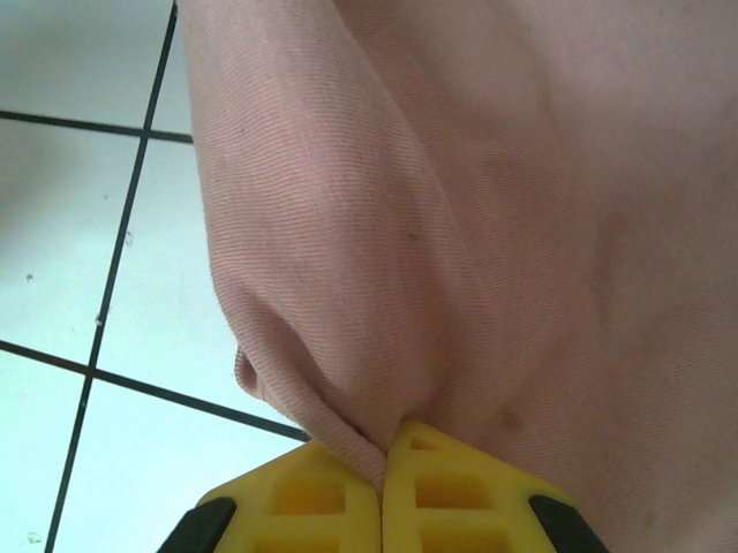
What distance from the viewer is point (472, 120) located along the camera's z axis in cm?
14.6

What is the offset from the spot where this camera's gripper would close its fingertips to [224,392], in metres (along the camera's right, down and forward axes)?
(-0.056, 0.007, 0.076)

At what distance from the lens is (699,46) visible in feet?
0.455

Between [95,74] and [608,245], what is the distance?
0.705 ft

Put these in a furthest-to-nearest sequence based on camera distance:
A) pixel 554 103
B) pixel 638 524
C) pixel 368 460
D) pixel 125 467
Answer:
pixel 125 467 → pixel 554 103 → pixel 638 524 → pixel 368 460

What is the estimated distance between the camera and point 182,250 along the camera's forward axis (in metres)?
0.178

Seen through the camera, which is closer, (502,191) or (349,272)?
(349,272)

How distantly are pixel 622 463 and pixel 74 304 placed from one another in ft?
0.676

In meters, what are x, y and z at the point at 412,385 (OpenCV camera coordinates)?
(0.009, 0.021, 0.092)

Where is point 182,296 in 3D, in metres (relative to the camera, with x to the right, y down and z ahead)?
(-0.072, 0.006, 0.176)

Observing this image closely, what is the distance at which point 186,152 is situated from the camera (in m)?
0.182

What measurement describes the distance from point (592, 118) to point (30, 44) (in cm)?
24.0

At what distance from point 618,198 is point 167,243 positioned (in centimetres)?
16.2

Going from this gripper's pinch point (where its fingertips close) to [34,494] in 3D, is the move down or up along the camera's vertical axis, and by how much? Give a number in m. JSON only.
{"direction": "down", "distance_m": 0.053}

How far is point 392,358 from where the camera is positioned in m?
0.084

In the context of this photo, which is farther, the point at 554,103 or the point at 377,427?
the point at 554,103

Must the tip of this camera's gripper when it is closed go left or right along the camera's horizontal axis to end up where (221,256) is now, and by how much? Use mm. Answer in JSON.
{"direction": "left", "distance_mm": 28}

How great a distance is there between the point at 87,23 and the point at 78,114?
4.2 cm

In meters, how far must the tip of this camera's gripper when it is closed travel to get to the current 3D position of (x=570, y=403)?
0.063

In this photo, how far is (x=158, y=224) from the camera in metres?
0.182

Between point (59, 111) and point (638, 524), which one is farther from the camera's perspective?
point (59, 111)

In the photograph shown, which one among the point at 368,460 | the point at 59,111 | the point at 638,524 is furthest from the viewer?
the point at 59,111

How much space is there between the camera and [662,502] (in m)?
0.120

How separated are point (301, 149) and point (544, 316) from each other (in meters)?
0.087

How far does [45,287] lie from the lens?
192 millimetres

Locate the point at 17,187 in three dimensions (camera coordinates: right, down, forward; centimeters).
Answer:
(-15.6, -4.2, 20.0)

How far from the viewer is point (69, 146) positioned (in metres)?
0.195
